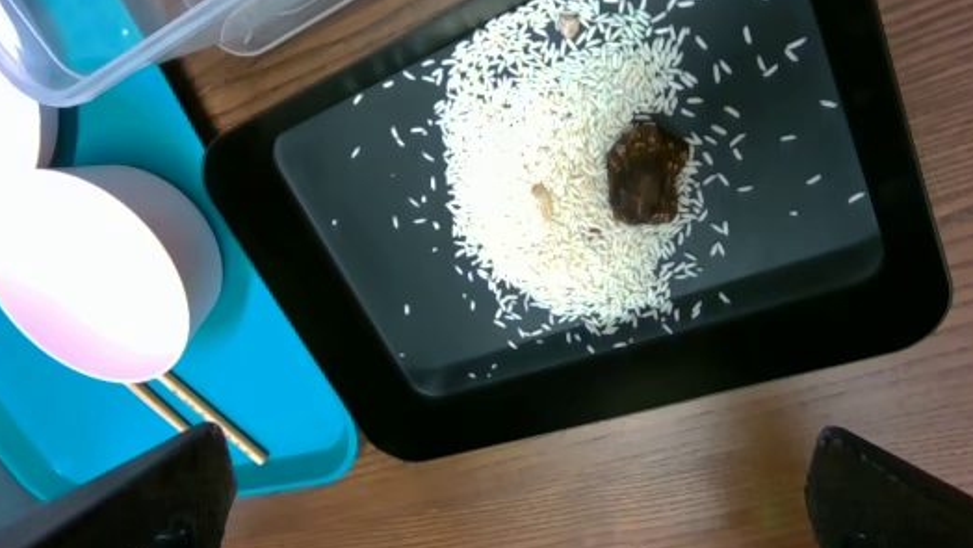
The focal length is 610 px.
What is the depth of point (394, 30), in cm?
26.5
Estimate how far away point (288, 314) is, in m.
0.30
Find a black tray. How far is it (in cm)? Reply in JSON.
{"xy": [829, 277], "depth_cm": 26.6}
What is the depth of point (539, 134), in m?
0.27
